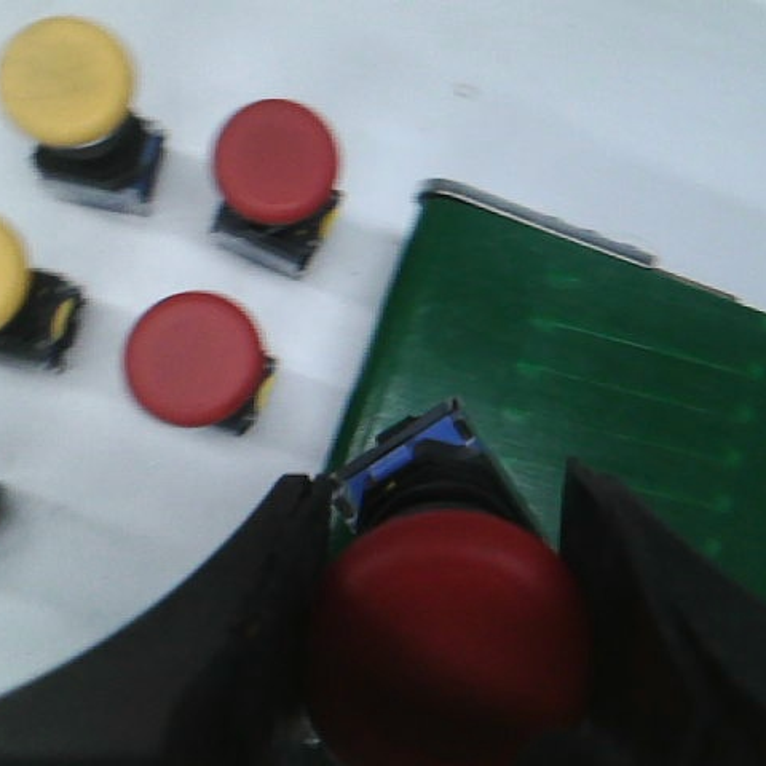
Width-wise, the red button at (x=275, y=155) comes in at 3.6 cm.
